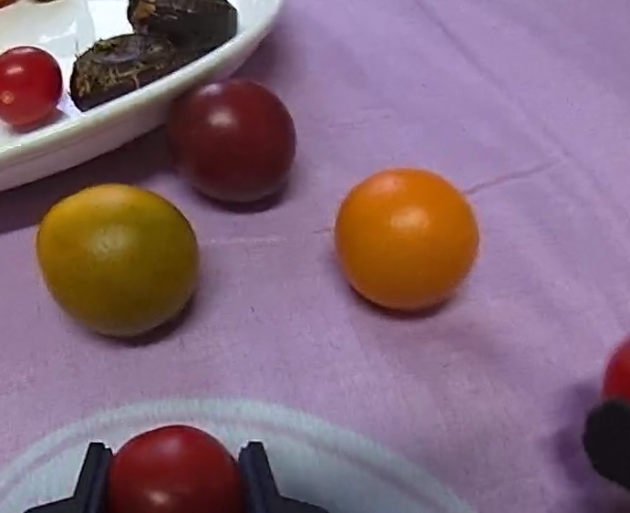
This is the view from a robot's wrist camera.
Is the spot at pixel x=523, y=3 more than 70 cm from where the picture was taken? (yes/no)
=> No
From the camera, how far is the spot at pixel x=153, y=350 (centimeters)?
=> 14.0 cm
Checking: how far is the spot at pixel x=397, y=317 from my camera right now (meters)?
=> 0.154 m
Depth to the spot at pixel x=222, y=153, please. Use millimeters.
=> 157 mm
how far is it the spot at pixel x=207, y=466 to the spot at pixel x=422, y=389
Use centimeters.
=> 6.3 cm
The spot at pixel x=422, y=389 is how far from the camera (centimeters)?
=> 14.1 cm
